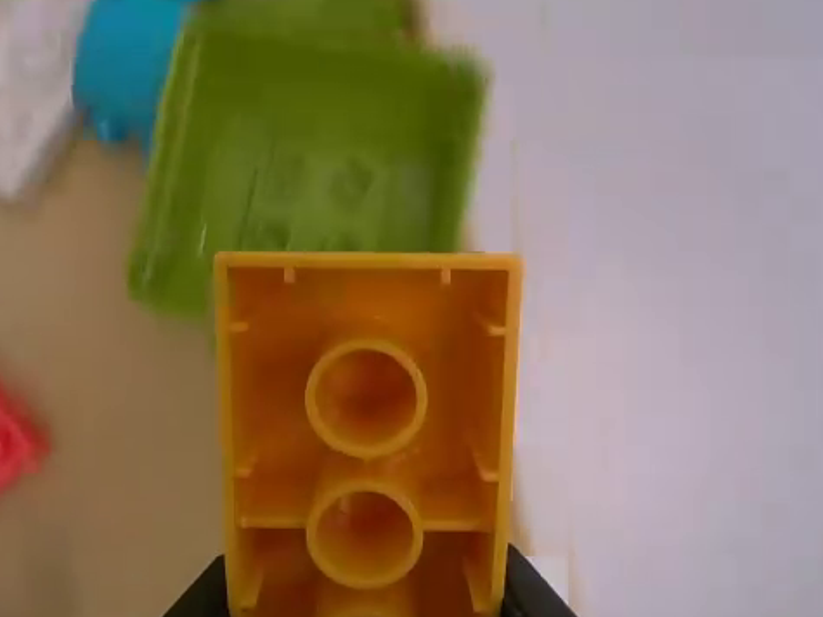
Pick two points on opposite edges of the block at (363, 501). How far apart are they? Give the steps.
True span ≈ 3.3 cm
Opposite edges: (226, 501), (508, 501)
Span in the image = 508 - 226 = 282 px
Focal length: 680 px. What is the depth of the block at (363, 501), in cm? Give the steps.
Distance = focal length × true span / span in the image = 680 × 3.3 / 282 = 8.0 cm
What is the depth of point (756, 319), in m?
0.186
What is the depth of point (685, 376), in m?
0.185
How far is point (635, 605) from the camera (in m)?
0.180
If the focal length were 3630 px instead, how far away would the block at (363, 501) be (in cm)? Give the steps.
Distance = focal length × true span / span in the image = 3630 × 3.3 / 282 = 42.5 cm
